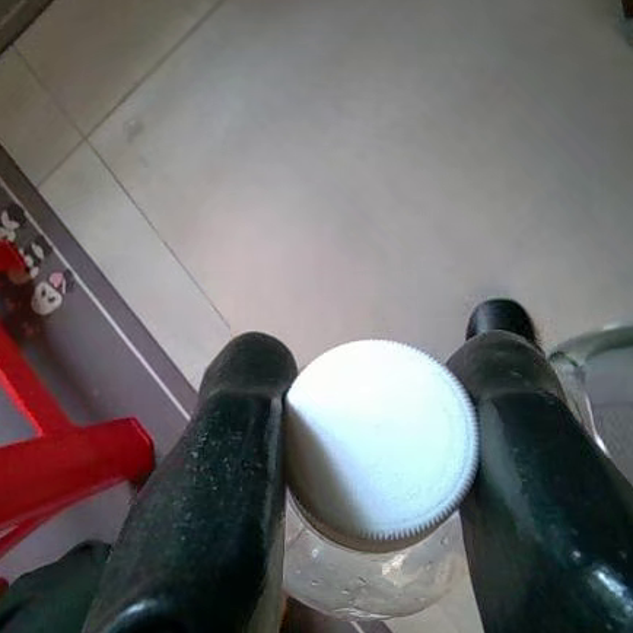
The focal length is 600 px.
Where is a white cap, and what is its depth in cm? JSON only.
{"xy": [379, 420], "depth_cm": 8.0}
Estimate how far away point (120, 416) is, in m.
0.722
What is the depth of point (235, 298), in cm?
68.3
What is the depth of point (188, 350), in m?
0.698
